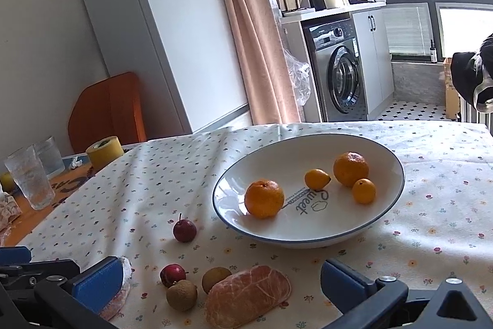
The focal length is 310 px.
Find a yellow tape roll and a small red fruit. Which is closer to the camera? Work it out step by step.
Yellow tape roll: at (104, 152), depth ~ 63.3 cm
Small red fruit: at (173, 273), depth ~ 27.4 cm
Depths: 27.4 < 63.3
Closer to the camera: small red fruit
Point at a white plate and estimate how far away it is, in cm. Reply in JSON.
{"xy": [311, 219], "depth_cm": 30.6}
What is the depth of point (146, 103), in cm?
125.2
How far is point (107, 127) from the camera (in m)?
1.272
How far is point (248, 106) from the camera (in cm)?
132.3
